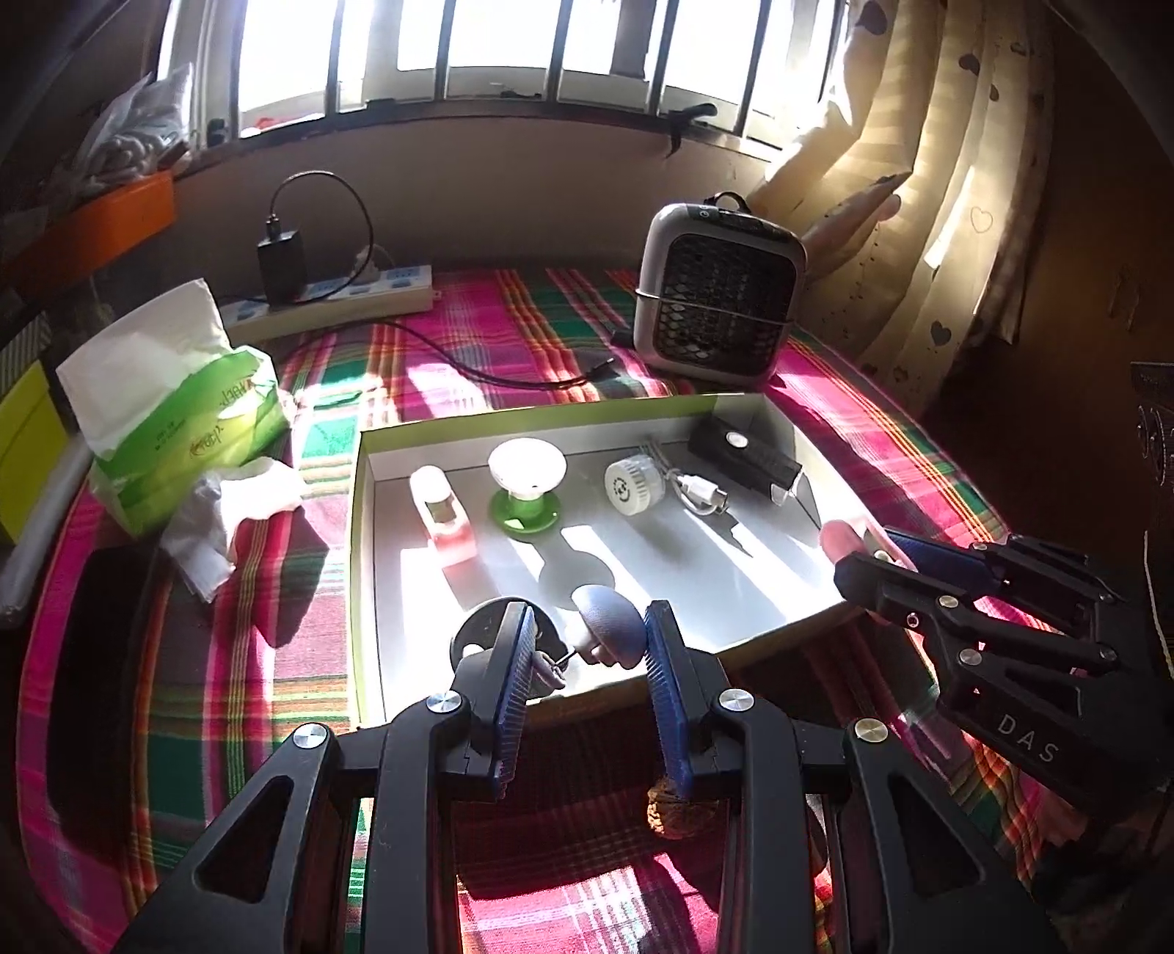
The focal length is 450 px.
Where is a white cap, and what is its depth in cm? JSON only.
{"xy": [633, 485], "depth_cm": 21.3}
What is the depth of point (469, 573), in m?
0.195
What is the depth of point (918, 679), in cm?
17.6
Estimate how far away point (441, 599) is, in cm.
18.3
